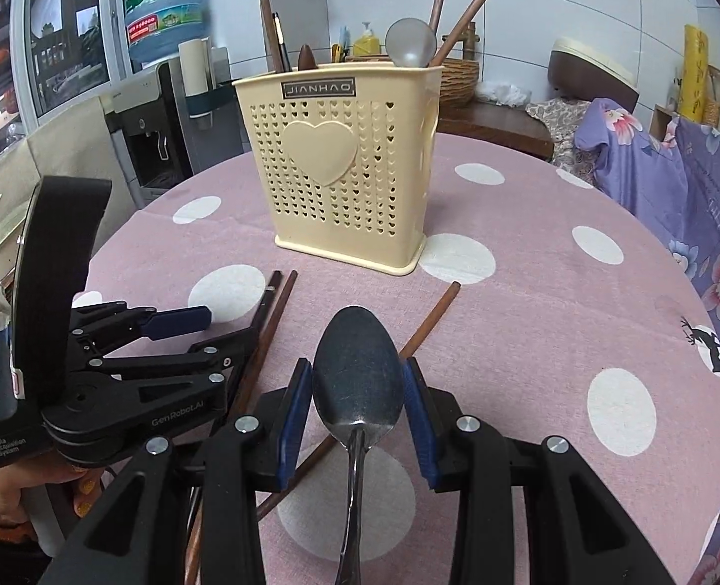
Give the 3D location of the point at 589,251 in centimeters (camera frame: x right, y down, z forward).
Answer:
(24.4, -4.3, 25.7)

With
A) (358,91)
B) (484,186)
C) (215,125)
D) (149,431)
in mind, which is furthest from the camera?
(215,125)

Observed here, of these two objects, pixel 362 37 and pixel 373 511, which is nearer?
pixel 373 511

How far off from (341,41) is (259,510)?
130.0 centimetres

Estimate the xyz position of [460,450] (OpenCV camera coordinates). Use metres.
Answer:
(0.026, 0.041, 0.070)

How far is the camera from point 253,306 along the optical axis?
0.743 feet

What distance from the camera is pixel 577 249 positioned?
260mm

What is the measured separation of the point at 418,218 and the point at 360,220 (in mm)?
46

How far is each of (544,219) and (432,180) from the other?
5.86 inches

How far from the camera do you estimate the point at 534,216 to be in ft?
0.995

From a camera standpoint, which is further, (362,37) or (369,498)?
(362,37)

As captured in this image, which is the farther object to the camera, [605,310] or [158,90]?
[158,90]

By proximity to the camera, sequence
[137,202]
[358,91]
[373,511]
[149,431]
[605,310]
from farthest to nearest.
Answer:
[137,202] → [605,310] → [358,91] → [373,511] → [149,431]

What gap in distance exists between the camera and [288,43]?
0.728m

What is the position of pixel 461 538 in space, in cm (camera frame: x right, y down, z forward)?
(2.0, 4.8, 4.3)

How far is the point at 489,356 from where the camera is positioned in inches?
7.25

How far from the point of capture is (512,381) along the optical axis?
17.0cm

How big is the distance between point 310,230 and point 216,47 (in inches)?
37.58

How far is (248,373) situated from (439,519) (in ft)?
0.467

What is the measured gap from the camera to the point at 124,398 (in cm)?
8.3

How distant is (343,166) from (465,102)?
75.0 centimetres

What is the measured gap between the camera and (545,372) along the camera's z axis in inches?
6.71

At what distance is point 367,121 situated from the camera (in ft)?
0.531
